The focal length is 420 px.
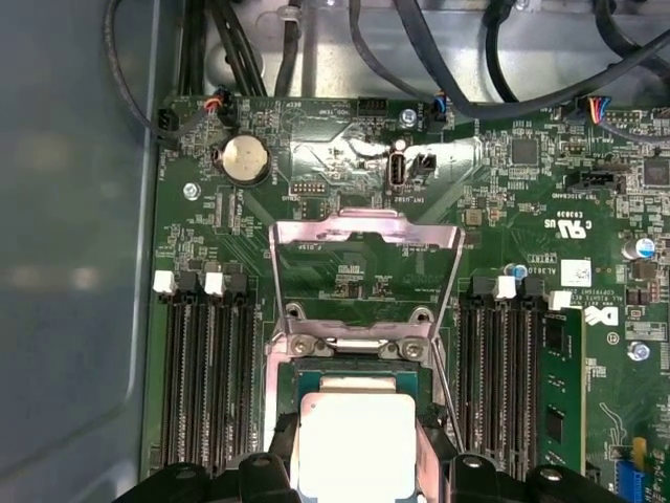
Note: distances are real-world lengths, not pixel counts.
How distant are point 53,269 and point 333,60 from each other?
0.152m

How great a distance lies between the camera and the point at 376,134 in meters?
0.184

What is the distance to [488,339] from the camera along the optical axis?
17.4 cm

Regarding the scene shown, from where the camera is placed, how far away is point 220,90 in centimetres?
16.8

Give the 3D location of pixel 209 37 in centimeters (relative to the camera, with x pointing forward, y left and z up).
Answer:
(20.4, 6.1, 10.9)

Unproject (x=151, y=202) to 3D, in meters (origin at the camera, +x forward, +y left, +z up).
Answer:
(0.181, 0.080, 0.024)

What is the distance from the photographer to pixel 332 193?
0.183 meters

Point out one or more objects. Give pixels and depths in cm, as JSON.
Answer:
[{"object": "green motherboard", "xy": [314, 177], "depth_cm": 18.3}, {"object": "black-framed square socket", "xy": [356, 367], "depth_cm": 15.9}, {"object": "silver metal load plate", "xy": [362, 253], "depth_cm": 18.1}]

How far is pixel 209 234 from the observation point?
0.182 meters

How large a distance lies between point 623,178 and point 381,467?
0.520 feet

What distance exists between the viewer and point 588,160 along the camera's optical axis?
0.182m

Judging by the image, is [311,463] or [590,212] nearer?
[311,463]

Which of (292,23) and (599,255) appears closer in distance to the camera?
(599,255)

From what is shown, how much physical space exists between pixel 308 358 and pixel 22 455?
9.2 centimetres

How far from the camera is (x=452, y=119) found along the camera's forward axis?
184mm

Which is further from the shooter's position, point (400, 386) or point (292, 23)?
point (292, 23)

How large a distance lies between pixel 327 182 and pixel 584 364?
0.121 m

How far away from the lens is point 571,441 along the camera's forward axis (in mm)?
149
